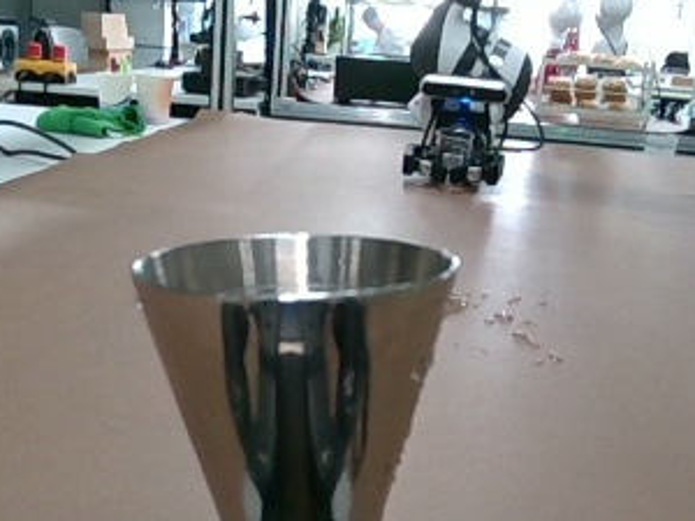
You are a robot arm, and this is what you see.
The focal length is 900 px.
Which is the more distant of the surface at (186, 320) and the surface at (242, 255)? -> the surface at (242, 255)
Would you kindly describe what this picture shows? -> A shiny, cone-shaped metal cup stands in the foreground on a brown-covered table with some droplets beside it, while a black and white robot arm, a green cloth and various items appear in the background.
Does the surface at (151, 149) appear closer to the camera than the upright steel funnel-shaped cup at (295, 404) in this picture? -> no
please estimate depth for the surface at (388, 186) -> 110.7 cm
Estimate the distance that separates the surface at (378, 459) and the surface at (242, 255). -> 4.3 cm
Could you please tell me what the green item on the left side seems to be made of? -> It seems to be made of soft fabric, like a crumpled cloth.
